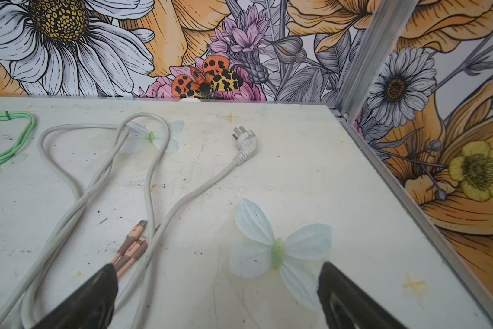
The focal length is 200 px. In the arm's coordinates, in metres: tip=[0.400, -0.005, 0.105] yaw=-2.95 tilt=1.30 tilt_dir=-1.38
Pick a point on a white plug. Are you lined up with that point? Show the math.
White plug: at (244, 140)
Spot straight below the gripper: (212, 326)
Gap right in the image ≈ 0.041 m
Gap up in the image ≈ 0.194 m
Image right, in the arm's axes = (cos(yaw), sin(yaw)) = (cos(-2.95), sin(-2.95)) = (-0.982, -0.190)
Image up, in the arm's axes = (-sin(yaw), cos(yaw)) = (0.190, -0.982)
Move = gap right × image right + gap up × image up = 0.041 × (-0.982, -0.190) + 0.194 × (0.190, -0.982) = (-0.003, -0.198) m
Goal = tip + move = (0.400, -0.005) + (-0.003, -0.198) = (0.397, -0.203) m
Distance to move = √((-0.003)² + (-0.198)²) = 0.198 m
Lined up (within 0.02 m)? 0.198 ≥ 0.02, so no
